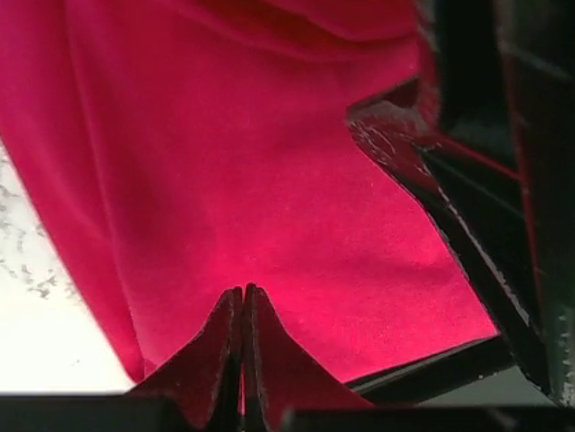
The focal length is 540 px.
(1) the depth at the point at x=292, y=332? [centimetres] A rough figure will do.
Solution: 19
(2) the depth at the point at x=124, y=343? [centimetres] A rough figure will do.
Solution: 18
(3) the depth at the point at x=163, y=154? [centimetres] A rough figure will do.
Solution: 15
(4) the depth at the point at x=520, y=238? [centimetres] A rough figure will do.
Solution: 9
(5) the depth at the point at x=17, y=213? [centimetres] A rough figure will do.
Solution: 15
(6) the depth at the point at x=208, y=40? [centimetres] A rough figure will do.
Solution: 14
